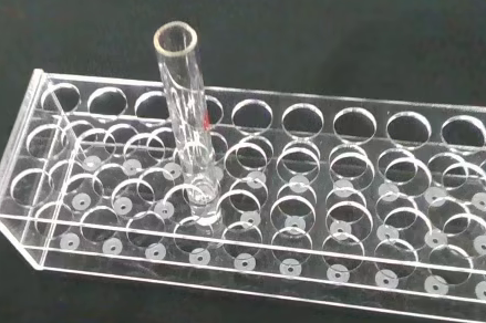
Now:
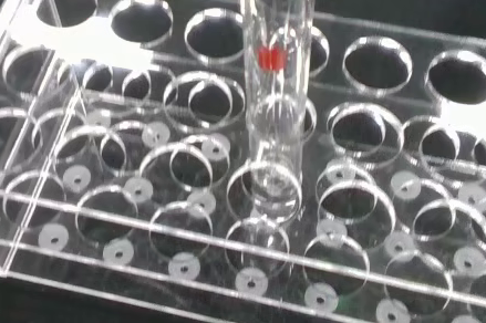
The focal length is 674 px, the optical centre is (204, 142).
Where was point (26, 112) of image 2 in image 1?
[42, 169]
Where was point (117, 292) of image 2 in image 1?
[114, 272]
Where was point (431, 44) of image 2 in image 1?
[285, 100]
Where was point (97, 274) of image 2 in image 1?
[99, 262]
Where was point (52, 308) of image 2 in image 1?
[73, 286]
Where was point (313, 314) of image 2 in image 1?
[242, 273]
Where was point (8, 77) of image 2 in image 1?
[29, 149]
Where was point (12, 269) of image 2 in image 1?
[45, 264]
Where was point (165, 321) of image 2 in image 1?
[146, 287]
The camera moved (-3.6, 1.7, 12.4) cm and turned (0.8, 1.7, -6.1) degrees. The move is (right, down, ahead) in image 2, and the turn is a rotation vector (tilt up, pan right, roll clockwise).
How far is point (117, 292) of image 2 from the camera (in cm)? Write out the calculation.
In image 1: (114, 272)
Lens distortion: small
With the camera's turn undone = (114, 272) rotated by (-0.8, -1.7, 6.1) degrees = (79, 271)
Shift in x = 79 - 117 = -38 px
Pixels from centre = 79 - 204 = -125 px
Depth = (focal length * move right - pixels from centre * move ahead) / shift = (674 * (-3.6) - (-125) * 12.4) / (-38) = (-2426.4 - (-1550)) / (-38) = -876.4 / (-38) = 23.1 cm
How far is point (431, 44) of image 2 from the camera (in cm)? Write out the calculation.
In image 1: (285, 100)
Lens distortion: small
With the camera's turn undone = (285, 100) rotated by (-0.8, -1.7, 6.1) degrees = (268, 117)
Shift in x = 268 - 431 = -163 px
Pixels from centre = 268 - 204 = 64 px
Depth = (focal length * move right - pixels from centre * move ahead) / shift = (674 * (-3.6) - 64 * 12.4) / (-163) = (-2426.4 - 793.6) / (-163) = -3220 / (-163) = 19.8 cm
